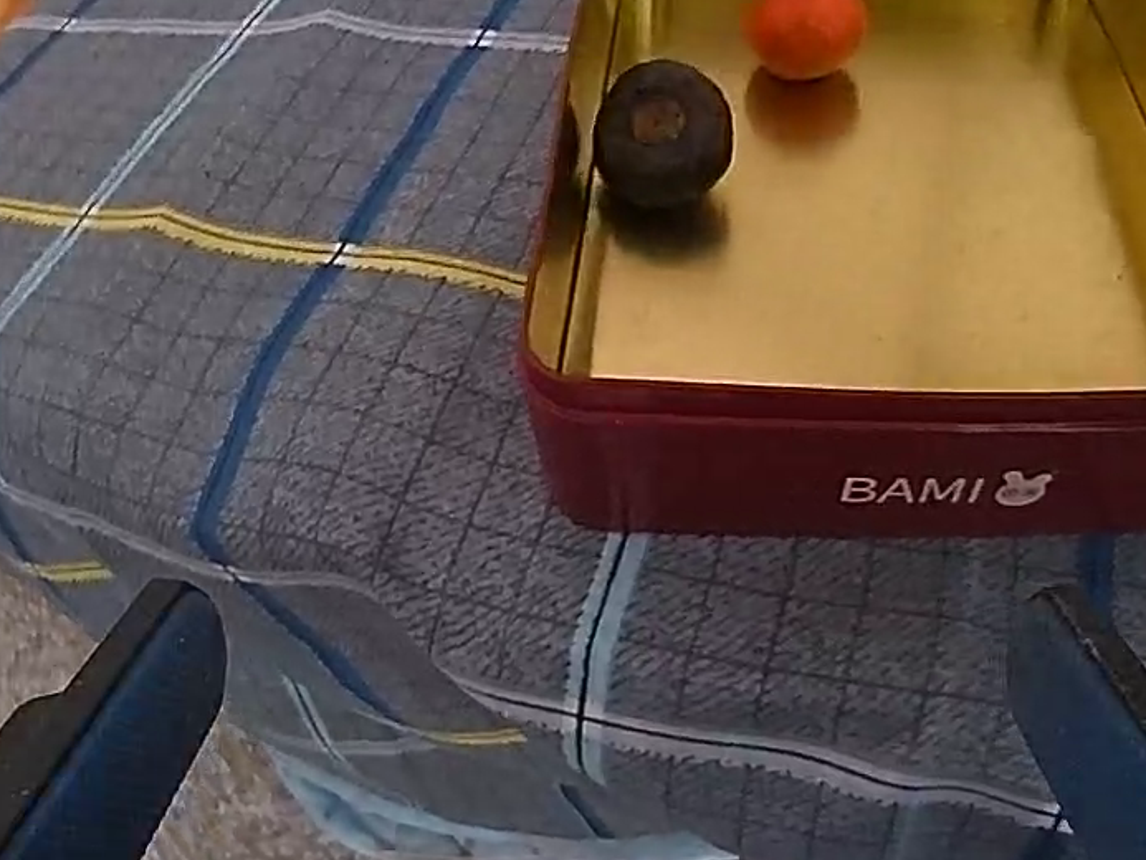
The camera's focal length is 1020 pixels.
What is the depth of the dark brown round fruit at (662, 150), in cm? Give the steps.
Physical size ≈ 4.1 cm
Edges: (662, 60), (662, 209)
Apparent size = 209 − 60 = 149 px
Depth = focal length × physical size ÷ apparent size = 1020 × 4.1 ÷ 149 = 28.1 cm
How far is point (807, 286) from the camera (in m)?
0.27
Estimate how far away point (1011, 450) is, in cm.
18.5
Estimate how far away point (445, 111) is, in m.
0.33
